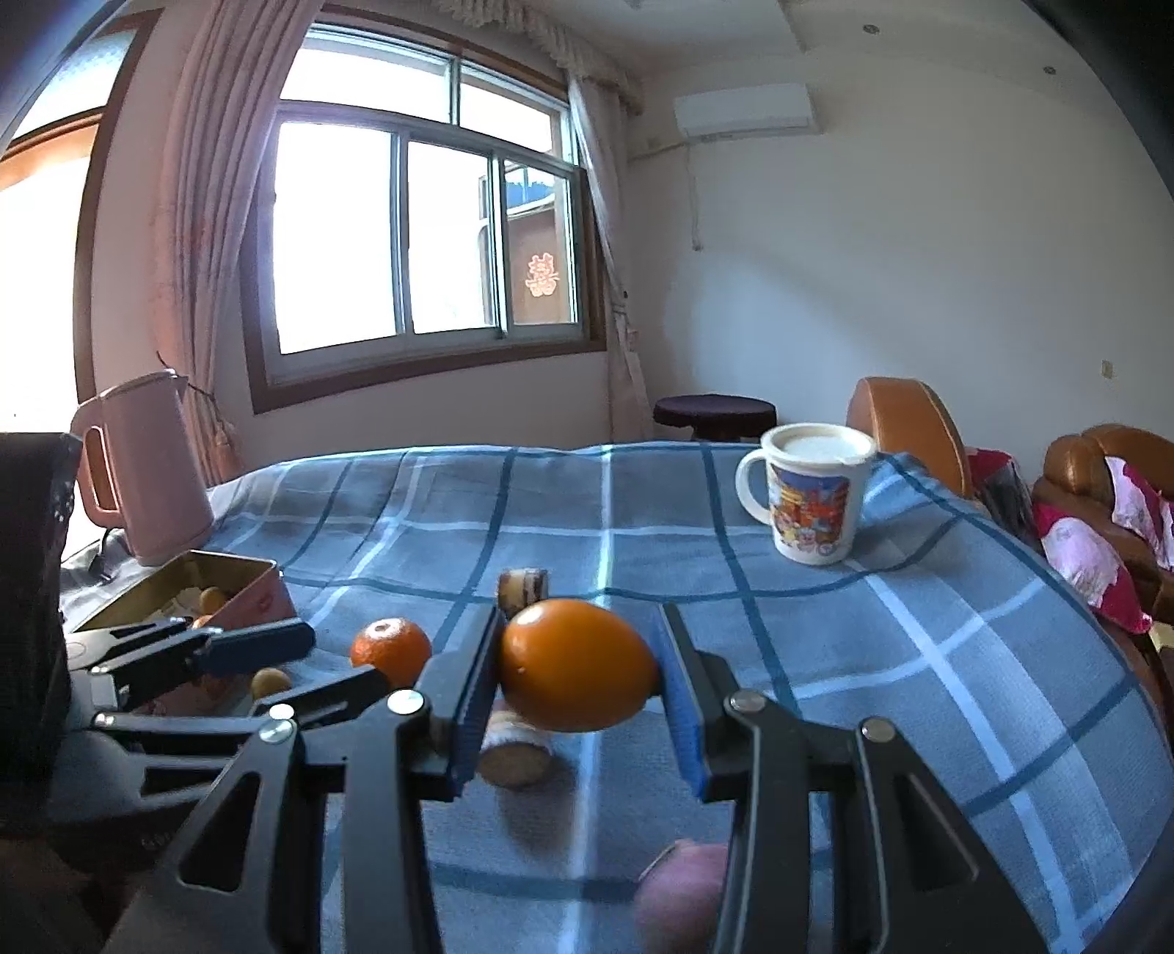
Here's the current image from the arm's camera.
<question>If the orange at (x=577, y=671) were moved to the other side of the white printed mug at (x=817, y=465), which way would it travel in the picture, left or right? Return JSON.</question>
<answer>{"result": "right"}</answer>
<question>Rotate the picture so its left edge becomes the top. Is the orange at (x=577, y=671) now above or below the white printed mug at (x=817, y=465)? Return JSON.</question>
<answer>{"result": "above"}</answer>
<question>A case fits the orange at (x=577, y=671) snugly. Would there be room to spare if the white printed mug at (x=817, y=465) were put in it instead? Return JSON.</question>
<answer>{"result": "no"}</answer>
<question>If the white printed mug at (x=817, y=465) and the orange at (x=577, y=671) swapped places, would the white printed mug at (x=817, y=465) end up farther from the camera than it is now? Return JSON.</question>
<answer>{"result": "no"}</answer>
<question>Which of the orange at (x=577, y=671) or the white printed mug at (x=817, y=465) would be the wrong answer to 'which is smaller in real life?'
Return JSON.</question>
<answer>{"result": "the white printed mug"}</answer>
